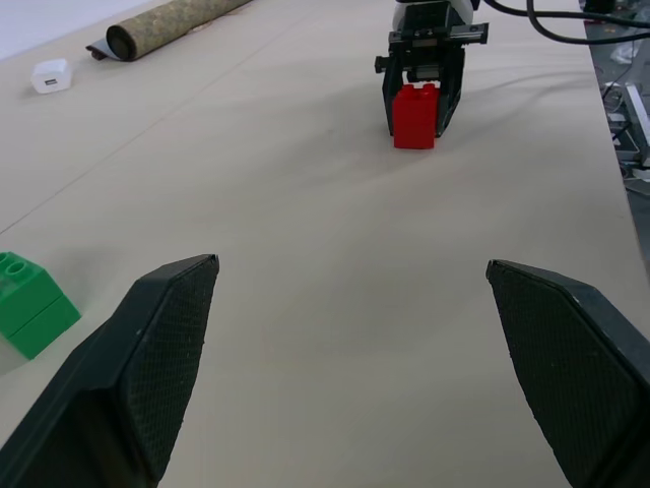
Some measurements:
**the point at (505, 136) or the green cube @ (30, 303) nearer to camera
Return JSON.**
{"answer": "green cube @ (30, 303)"}

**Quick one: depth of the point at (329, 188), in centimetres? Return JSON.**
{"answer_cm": 28.2}

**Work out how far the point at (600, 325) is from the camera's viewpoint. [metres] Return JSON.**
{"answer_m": 0.065}

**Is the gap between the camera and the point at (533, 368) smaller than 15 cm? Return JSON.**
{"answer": true}

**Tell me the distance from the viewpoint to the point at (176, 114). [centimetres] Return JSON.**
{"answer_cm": 40.8}

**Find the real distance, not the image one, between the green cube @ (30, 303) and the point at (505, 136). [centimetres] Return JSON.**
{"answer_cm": 32.5}

